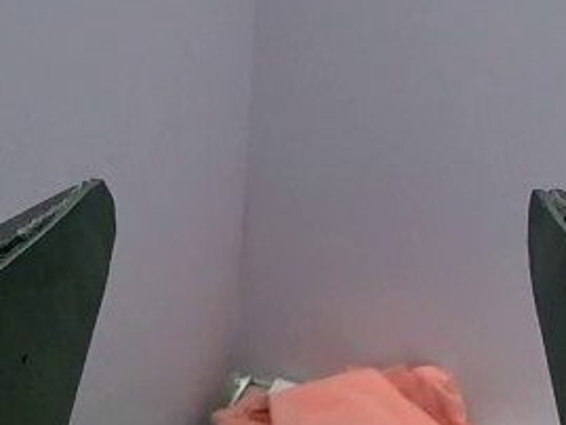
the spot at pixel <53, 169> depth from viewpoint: 20.4in
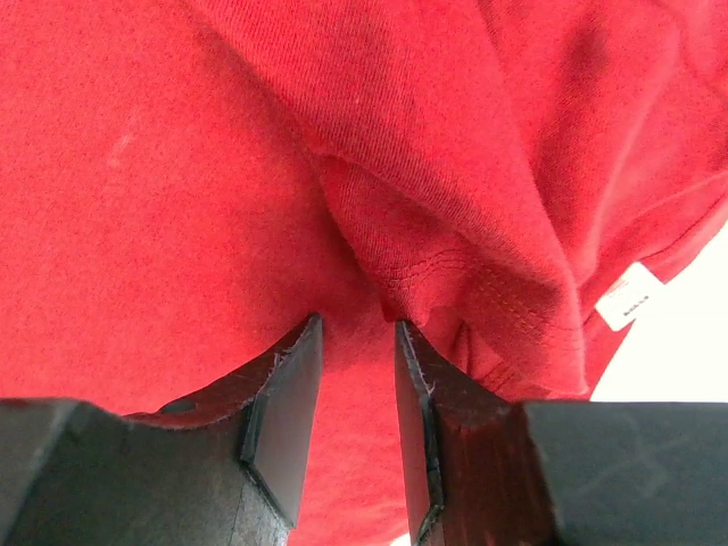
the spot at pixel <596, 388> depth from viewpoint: 9.7in
